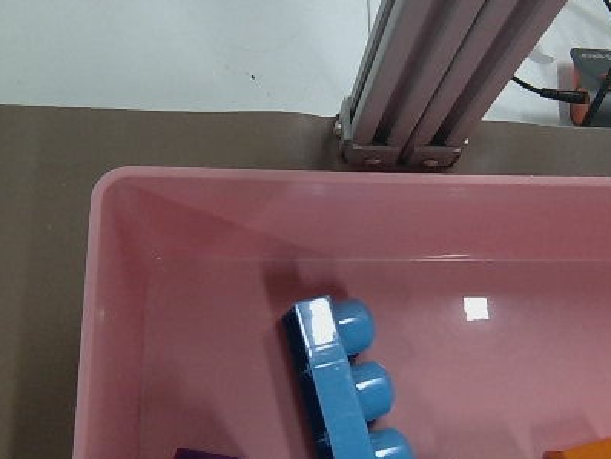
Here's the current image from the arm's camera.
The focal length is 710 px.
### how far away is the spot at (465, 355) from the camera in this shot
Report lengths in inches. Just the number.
14.8

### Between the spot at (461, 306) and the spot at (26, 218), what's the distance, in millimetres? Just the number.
234

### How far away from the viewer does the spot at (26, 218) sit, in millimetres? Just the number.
378

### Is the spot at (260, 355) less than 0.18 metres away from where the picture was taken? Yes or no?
No.

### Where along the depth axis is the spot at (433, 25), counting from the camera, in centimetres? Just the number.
28.0

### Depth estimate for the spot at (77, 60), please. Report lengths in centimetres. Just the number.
53.1

